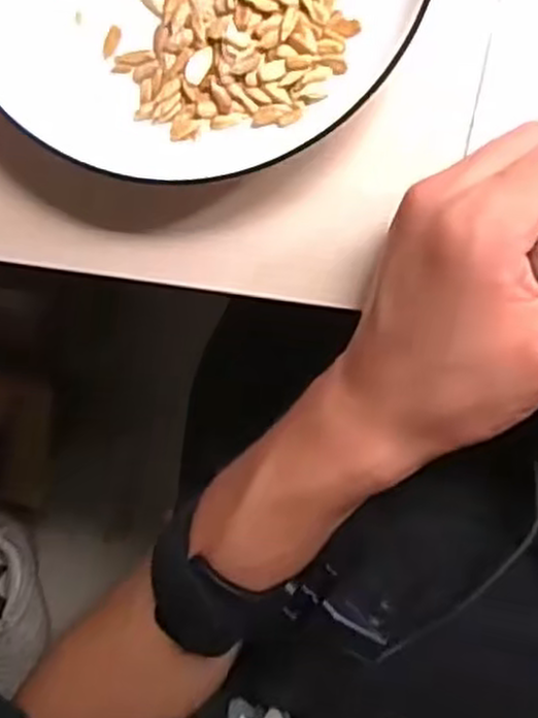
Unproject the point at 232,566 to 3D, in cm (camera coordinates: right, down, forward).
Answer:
(-1.3, 7.6, 30.6)

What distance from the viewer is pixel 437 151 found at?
0.288 metres

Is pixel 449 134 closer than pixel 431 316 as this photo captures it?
No

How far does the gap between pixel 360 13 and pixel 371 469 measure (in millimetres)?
163

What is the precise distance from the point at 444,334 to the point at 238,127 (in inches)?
4.43

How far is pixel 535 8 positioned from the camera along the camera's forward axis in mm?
274

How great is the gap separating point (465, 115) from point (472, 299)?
0.305 ft

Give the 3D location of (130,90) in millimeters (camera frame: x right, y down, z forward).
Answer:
(-54, -104, 293)

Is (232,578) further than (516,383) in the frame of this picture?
Yes

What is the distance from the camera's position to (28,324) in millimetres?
917

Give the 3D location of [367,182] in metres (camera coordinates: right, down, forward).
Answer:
(0.038, -0.068, 0.296)

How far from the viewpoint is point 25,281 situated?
0.900m

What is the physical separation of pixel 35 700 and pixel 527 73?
0.323 m

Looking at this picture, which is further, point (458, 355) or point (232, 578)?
point (232, 578)

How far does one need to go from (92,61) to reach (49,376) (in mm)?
686

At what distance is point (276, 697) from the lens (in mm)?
366

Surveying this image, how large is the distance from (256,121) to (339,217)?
0.163ft

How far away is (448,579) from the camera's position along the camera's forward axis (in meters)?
0.452

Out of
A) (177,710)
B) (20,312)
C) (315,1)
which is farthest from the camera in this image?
(20,312)

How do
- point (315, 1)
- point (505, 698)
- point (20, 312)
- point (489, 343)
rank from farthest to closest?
point (20, 312) > point (505, 698) > point (315, 1) > point (489, 343)

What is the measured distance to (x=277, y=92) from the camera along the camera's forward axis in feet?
0.915

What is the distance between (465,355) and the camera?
23.8 cm

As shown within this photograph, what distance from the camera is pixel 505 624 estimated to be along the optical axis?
1.467 feet
